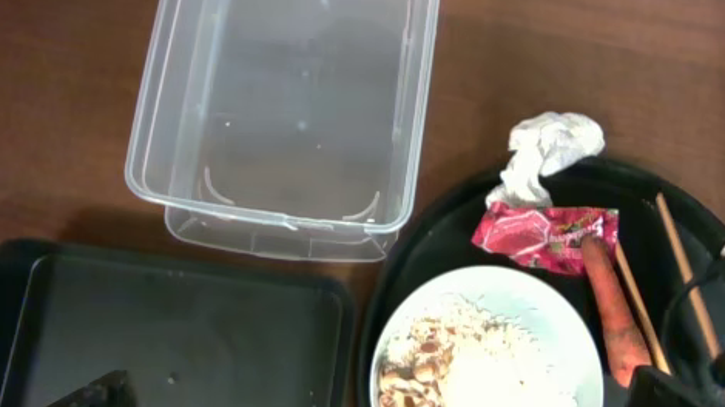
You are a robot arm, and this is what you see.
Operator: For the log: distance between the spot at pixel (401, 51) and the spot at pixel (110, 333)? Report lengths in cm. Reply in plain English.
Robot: ~34.3 centimetres
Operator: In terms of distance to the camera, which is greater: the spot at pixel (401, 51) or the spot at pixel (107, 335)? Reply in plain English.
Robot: The spot at pixel (401, 51) is further.
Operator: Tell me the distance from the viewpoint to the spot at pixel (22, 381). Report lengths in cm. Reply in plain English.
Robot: Close to 38.9 centimetres.
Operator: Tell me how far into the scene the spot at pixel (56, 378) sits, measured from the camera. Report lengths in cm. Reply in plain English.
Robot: Roughly 39.1 centimetres.
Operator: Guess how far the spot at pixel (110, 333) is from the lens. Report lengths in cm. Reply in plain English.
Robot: 39.9 centimetres, roughly.
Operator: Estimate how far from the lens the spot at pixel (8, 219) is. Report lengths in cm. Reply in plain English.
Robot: Maybe 41.9 centimetres.
